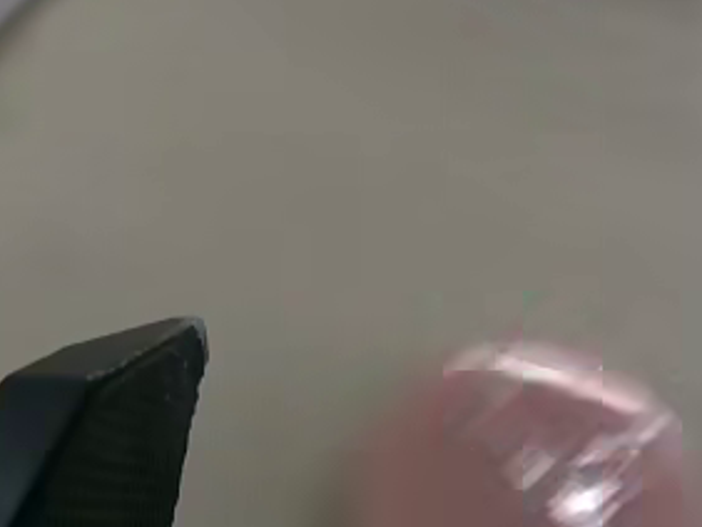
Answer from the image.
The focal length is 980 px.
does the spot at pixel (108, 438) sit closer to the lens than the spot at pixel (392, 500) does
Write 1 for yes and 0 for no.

1

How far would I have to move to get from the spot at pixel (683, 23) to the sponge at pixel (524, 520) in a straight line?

About 5.5 in.

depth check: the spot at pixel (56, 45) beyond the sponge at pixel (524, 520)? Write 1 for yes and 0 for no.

1

